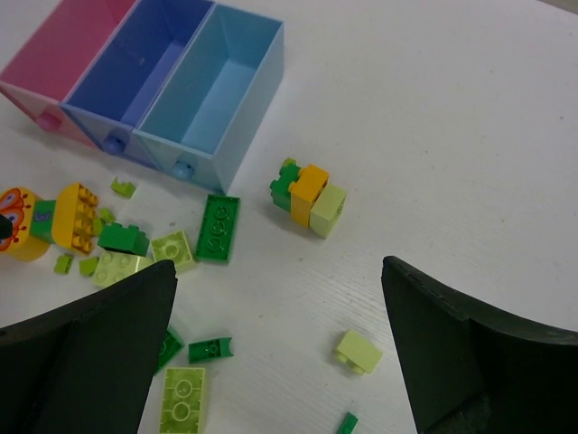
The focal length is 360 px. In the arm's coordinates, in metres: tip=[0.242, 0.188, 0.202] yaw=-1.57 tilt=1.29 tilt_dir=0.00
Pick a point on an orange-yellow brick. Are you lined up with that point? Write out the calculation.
Orange-yellow brick: at (305, 190)
Going straight down, the gripper lands at: (284, 325)
Gap right in the image ~ 0.018 m
Gap up in the image ~ 0.097 m
Image right, in the arm's axes = (cos(yaw), sin(yaw)) = (cos(-1.57), sin(-1.57)) = (0.001, -1.000)
Image up, in the arm's axes = (-sin(yaw), cos(yaw)) = (1.000, 0.001)
Move = gap right * image right + gap up * image up = 0.018 * (0.001, -1.000) + 0.097 * (1.000, 0.001) = (0.097, -0.018) m
Target = tip + move = (0.242, 0.188) + (0.097, -0.018) = (0.339, 0.170) m
Length of the move = sqrt(0.097**2 + (-0.018)**2) = 0.099 m
Lined up (within 0.02 m)? 0.099 >= 0.02, so no
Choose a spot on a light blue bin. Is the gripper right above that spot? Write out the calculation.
Light blue bin: at (197, 130)
Going straight down, the gripper lands at: (284, 325)
Gap right in the image ~ -0.094 m
Gap up in the image ~ 0.199 m
Image right, in the arm's axes = (cos(yaw), sin(yaw)) = (cos(-1.57), sin(-1.57)) = (0.001, -1.000)
Image up, in the arm's axes = (-sin(yaw), cos(yaw)) = (1.000, 0.001)
Move = gap right * image right + gap up * image up = -0.094 * (0.001, -1.000) + 0.199 * (1.000, 0.001) = (0.199, 0.094) m
Target = tip + move = (0.242, 0.188) + (0.199, 0.094) = (0.441, 0.282) m
Length of the move = sqrt(0.199**2 + 0.094**2) = 0.220 m
Lined up (within 0.02 m)? 0.220 >= 0.02, so no
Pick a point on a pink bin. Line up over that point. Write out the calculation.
Pink bin: at (37, 80)
Going straight down, the gripper lands at: (284, 325)
Gap right in the image ~ -0.250 m
Gap up in the image ~ 0.232 m
Image right, in the arm's axes = (cos(yaw), sin(yaw)) = (cos(-1.57), sin(-1.57)) = (0.001, -1.000)
Image up, in the arm's axes = (-sin(yaw), cos(yaw)) = (1.000, 0.001)
Move = gap right * image right + gap up * image up = -0.250 * (0.001, -1.000) + 0.232 * (1.000, 0.001) = (0.232, 0.250) m
Target = tip + move = (0.242, 0.188) + (0.232, 0.250) = (0.474, 0.438) m
Length of the move = sqrt(0.232**2 + 0.250**2) = 0.341 m
Already lined up (within 0.02 m)? 0.341 >= 0.02, so no
